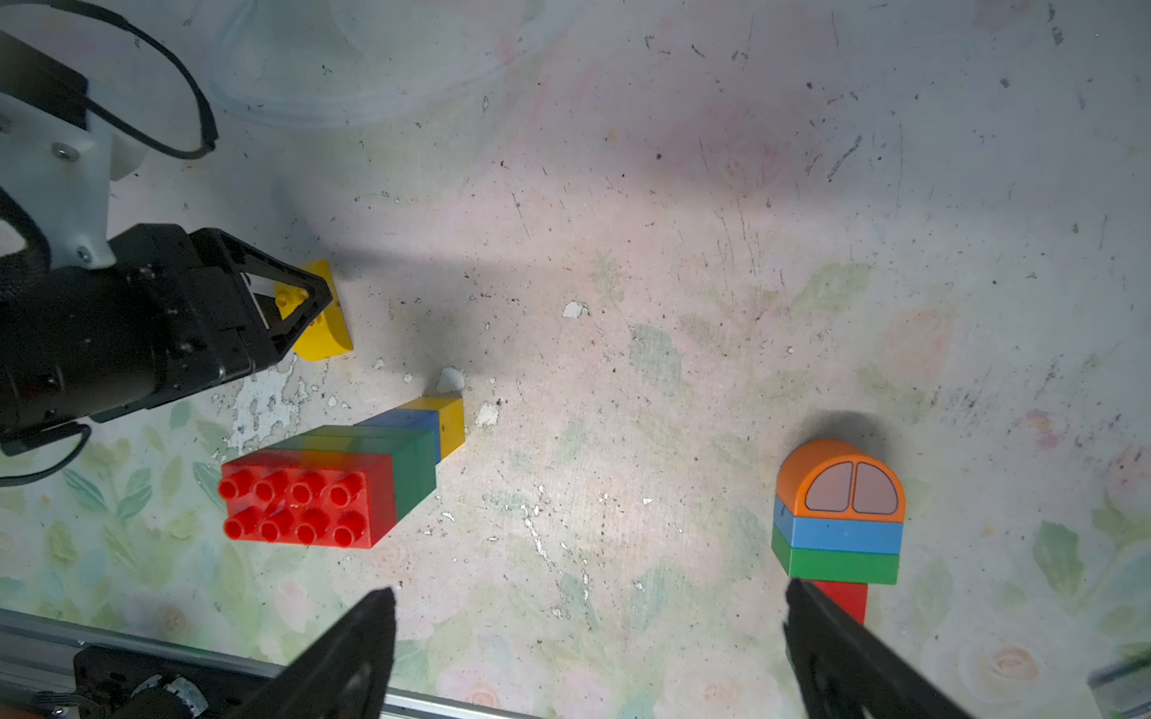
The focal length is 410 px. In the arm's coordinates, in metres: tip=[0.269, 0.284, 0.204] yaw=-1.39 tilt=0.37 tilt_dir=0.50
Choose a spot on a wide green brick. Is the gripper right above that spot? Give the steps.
Wide green brick: at (861, 567)
Where the gripper would land: (616, 416)
Gap right in the picture ≈ 0.151 m
Gap up in the picture ≈ -0.076 m
Picture right, in the arm's axes = (cos(yaw), sin(yaw)) = (cos(-1.39), sin(-1.39)) = (0.180, -0.984)
Picture up, in the arm's axes = (-sin(yaw), cos(yaw)) = (0.984, 0.180)
Move = gap right × picture right + gap up × picture up = 0.151 × (0.180, -0.984) + (-0.076) × (0.984, 0.180) = (-0.048, -0.162) m
New position = tip + move = (0.269, 0.284) + (-0.048, -0.162) = (0.221, 0.122) m
Length of the move = √((-0.048)² + (-0.162)²) = 0.169 m
Lined up (within 0.02 m)? 0.169 ≥ 0.02, so no
